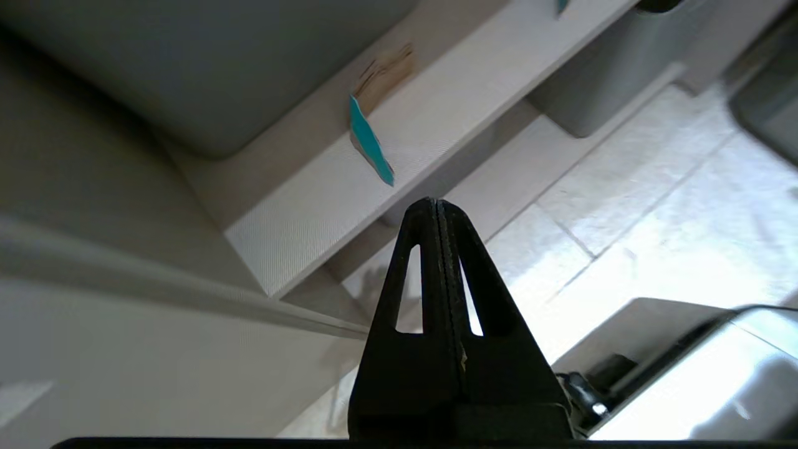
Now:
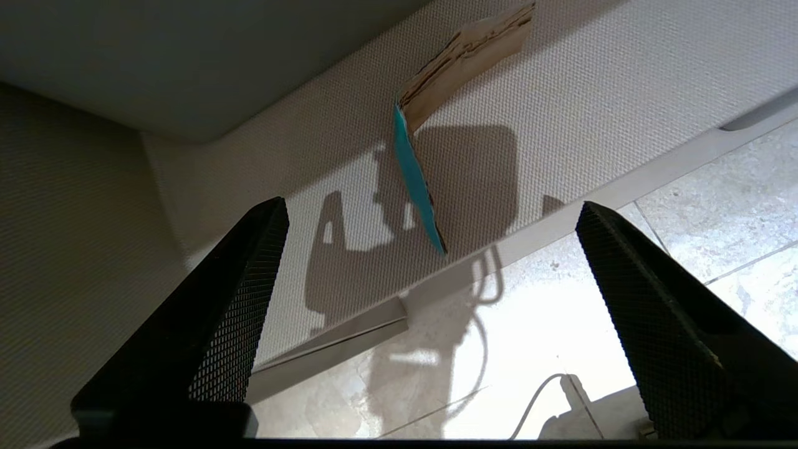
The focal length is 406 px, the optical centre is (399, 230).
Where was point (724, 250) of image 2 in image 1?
[608, 223]
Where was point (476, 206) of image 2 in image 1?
[405, 158]
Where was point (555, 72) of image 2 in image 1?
[432, 82]
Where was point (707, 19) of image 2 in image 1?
[502, 46]
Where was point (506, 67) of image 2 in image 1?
[405, 84]
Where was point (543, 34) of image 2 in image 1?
[421, 65]
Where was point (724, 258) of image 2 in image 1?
[610, 229]
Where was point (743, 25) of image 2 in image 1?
[519, 46]
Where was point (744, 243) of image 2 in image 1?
[620, 215]
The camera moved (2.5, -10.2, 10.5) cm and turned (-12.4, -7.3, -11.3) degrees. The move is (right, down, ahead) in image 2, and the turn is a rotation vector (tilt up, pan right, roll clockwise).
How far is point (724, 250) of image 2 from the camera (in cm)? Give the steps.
Match in image 1: (608, 223)
Lens distortion: small
Without the rotation = (608, 223) rotated by (12.4, 7.3, 11.3) degrees = (689, 181)
Disparity in y = 181 - 250 = -69 px
Pixels from centre = 181 - 230 = -49 px
Depth = (focal length * move down - pixels from centre * move ahead) / disparity = (406 * (-10.2) - (-49) * 10.5) / (-69) = (-4141.2 - (-514.5)) / (-69) = -3626.7 / (-69) = 52.6 cm
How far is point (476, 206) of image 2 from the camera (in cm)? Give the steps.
Match in image 1: (405, 158)
Lens distortion: small
Without the rotation = (405, 158) rotated by (12.4, 7.3, 11.3) degrees = (483, 69)
Disparity in y = 69 - 206 = -137 px
Pixels from centre = 69 - 230 = -161 px
Depth = (focal length * move down - pixels from centre * move ahead) / disparity = (406 * (-10.2) - (-161) * 10.5) / (-137) = (-4141.2 - (-1690.5)) / (-137) = -2450.7 / (-137) = 17.9 cm
